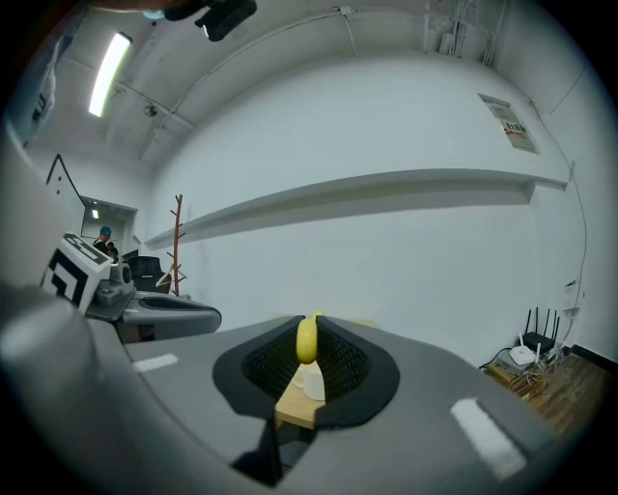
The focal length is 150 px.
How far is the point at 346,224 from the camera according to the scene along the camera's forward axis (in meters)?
0.804

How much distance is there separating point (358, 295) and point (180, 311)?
30.94 inches

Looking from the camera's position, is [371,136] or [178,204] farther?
[178,204]

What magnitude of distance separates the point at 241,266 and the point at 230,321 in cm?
50.9

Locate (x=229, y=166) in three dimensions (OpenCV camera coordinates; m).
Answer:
(-0.640, -0.620, 0.988)

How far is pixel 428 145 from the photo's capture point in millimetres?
532

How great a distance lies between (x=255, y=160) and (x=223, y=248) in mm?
745

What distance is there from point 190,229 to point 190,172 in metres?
0.641

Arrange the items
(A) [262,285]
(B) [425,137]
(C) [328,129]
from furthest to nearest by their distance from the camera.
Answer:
1. (A) [262,285]
2. (C) [328,129]
3. (B) [425,137]

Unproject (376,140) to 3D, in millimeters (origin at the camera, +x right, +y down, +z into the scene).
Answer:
(345, -545, 628)

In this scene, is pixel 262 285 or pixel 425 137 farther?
pixel 262 285

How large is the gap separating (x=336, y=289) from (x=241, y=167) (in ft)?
3.437

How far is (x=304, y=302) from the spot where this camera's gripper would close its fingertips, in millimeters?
803

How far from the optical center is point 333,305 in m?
0.793

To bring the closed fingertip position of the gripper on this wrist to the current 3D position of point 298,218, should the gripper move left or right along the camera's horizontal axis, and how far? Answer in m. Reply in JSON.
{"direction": "left", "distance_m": 0.064}

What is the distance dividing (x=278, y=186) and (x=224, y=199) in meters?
0.476

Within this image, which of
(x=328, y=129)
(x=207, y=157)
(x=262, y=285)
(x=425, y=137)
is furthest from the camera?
(x=207, y=157)

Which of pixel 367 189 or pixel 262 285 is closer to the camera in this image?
pixel 367 189

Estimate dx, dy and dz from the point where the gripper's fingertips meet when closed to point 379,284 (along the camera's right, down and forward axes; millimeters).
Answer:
(375, 160, 615)

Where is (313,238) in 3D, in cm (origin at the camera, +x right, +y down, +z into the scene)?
(1.9, -3.9, 86.3)

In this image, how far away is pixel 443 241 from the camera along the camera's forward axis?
617mm

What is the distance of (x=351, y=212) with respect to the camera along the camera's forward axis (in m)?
0.799

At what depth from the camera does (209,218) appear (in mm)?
1127

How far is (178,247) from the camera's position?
144.5 cm

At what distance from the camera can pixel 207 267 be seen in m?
1.194

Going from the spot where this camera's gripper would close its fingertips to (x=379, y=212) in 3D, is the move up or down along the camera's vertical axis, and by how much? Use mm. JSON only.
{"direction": "up", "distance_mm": 233}

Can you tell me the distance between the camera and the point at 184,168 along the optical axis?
133.7cm
